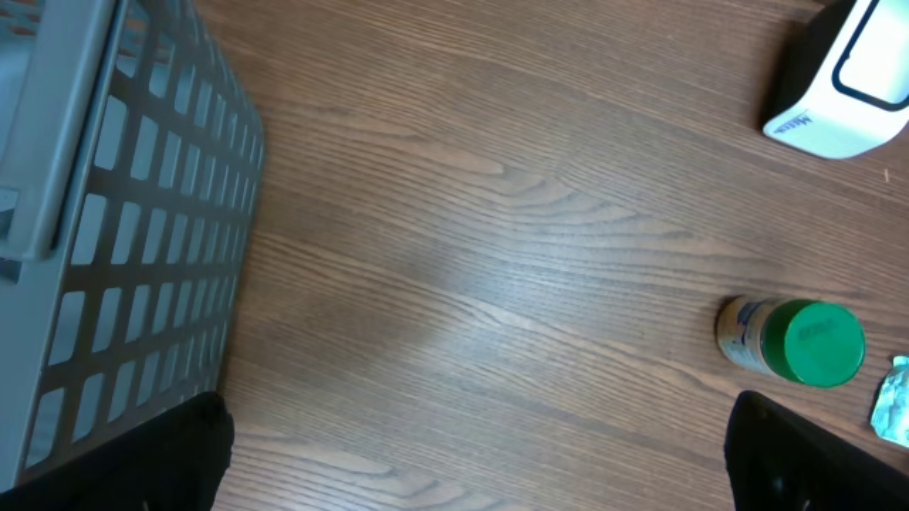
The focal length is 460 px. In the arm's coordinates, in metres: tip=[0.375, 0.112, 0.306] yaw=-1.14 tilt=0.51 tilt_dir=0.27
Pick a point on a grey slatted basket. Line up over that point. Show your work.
Grey slatted basket: pixel (134, 148)
Going straight down, the gripper lands at: (423, 312)
Gap right in the picture ≈ -0.115 m
Gap up in the picture ≈ 0.077 m
Picture right, in the arm's axes = (cos(yaw), sin(yaw)) = (cos(-1.14), sin(-1.14)) = (0.418, -0.909)
Picture up, in the arm's axes = (-sin(yaw), cos(yaw)) = (0.909, 0.418)
Move = gap right × picture right + gap up × picture up = -0.115 × (0.418, -0.909) + 0.077 × (0.909, 0.418) = (0.022, 0.137) m
Target = tip + move = (0.375, 0.112) + (0.022, 0.137) = (0.397, 0.249) m
Distance to move = √(0.022² + 0.137²) = 0.139 m
Already lined up (within 0.02 m)? 0.139 ≥ 0.02, so no
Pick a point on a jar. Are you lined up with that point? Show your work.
Jar: pixel (790, 338)
Going straight down, the gripper lands at: (423, 312)
Gap right in the picture ≈ 0.272 m
Gap up in the picture ≈ -0.014 m
Picture right, in the arm's axes = (cos(yaw), sin(yaw)) = (cos(-1.14), sin(-1.14)) = (0.418, -0.909)
Picture up, in the arm's axes = (-sin(yaw), cos(yaw)) = (0.909, 0.418)
Move = gap right × picture right + gap up × picture up = 0.272 × (0.418, -0.909) + (-0.014) × (0.909, 0.418) = (0.101, -0.253) m
Target = tip + move = (0.375, 0.112) + (0.101, -0.253) = (0.476, -0.141) m
Distance to move = √(0.101² + (-0.253)²) = 0.272 m
Lined up (within 0.02 m)? 0.272 ≥ 0.02, so no
